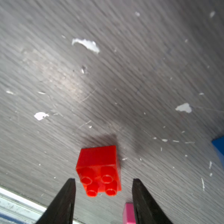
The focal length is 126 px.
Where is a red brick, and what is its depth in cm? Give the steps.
Pixel: (99, 163)
Opposite edges: (77, 174), (120, 170)
Size in pixels = √((120 − 77)² + (174 − 170)²) = 43 px
Real size ≈ 3.3 cm
Depth = focal length × real size / size in pixels = 126 × 3.3 / 43 = 9.7 cm
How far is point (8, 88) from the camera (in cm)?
8.7
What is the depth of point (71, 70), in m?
0.079
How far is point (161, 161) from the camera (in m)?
0.111
